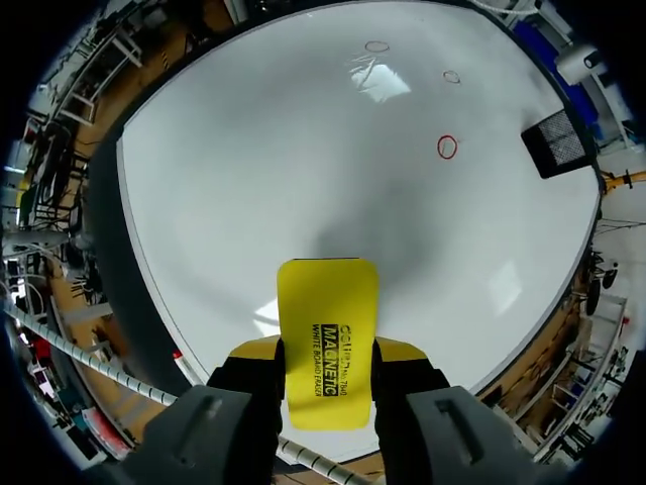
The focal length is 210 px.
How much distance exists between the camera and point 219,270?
0.173 m

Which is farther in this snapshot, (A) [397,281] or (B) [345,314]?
(A) [397,281]

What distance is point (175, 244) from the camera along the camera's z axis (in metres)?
0.174

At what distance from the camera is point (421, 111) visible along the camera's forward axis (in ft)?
0.557

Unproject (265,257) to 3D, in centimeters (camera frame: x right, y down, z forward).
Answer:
(-5.2, 0.8, 17.2)

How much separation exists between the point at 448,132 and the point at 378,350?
0.209m

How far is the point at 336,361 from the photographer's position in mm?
90

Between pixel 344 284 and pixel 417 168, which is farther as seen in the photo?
pixel 417 168

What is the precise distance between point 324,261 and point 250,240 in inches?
4.02

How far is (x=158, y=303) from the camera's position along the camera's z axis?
0.175m

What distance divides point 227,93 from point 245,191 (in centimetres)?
13.2

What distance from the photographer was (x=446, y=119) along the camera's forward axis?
0.169 m

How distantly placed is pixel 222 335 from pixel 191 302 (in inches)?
1.79

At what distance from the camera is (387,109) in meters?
0.171

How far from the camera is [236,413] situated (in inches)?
1.66

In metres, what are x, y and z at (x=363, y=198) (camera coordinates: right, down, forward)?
(0.029, -0.040, 0.171)

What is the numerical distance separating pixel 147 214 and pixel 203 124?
0.119 metres

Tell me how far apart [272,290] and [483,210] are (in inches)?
8.48

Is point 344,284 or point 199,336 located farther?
point 199,336

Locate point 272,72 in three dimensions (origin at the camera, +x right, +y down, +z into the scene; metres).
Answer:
(-0.063, -0.197, 0.173)

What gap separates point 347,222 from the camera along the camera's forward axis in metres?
0.171
